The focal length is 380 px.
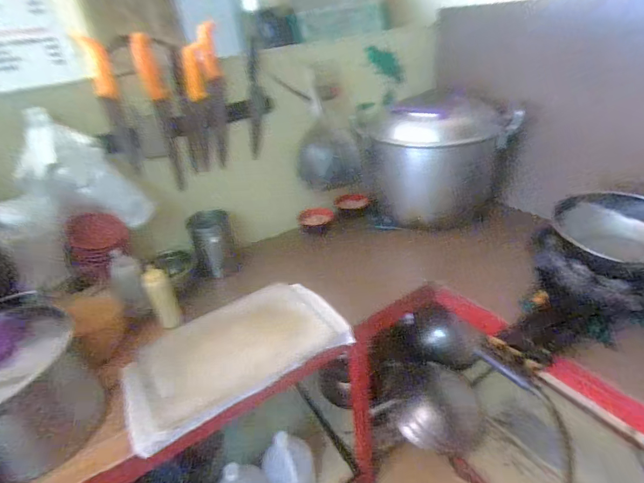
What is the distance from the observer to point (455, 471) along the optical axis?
1.26 metres

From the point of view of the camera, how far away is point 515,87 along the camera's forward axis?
1147mm

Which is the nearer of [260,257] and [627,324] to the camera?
[627,324]

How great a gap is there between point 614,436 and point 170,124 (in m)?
1.56

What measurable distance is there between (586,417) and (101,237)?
147.9cm

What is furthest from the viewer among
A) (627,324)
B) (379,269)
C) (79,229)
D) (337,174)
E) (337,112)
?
(379,269)

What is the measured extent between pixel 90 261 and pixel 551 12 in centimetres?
130.4

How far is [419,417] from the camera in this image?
1239 mm

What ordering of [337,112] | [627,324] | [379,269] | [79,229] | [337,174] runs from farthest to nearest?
[379,269] → [337,112] → [337,174] → [79,229] → [627,324]

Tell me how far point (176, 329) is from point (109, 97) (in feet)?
1.80

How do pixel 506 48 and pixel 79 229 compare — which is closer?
pixel 79 229

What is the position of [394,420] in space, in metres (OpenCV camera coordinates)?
(0.258, 0.643, 1.347)

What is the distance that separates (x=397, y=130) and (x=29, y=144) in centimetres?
89.5

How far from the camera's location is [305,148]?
101.8 centimetres

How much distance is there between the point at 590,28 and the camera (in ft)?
3.08

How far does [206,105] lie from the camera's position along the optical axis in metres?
0.95

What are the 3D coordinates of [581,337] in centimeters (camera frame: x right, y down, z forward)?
(52.9, 19.7, 76.7)

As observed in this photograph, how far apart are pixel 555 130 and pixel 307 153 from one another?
2.497ft

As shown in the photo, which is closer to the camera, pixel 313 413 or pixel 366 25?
pixel 366 25

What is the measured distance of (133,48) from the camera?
0.81m

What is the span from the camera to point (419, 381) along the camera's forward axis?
1396 millimetres

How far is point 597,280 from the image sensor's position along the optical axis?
79.7cm

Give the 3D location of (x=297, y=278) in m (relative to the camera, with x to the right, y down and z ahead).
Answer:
(-0.081, 0.122, 1.239)
